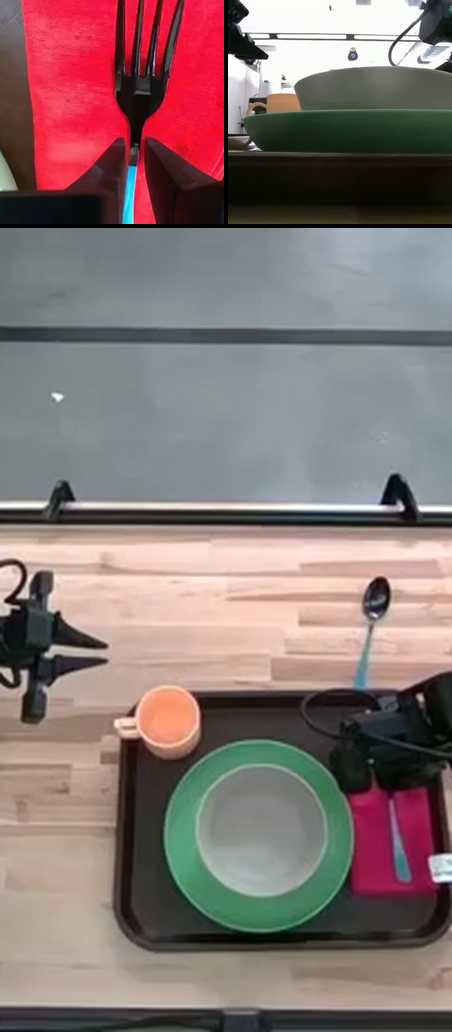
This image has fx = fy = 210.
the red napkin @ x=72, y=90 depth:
0.11 meters
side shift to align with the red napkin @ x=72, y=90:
left: 0.03 meters
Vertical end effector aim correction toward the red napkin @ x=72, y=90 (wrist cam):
up
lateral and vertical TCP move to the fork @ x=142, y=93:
right: 0.00 meters; up: 0.03 meters
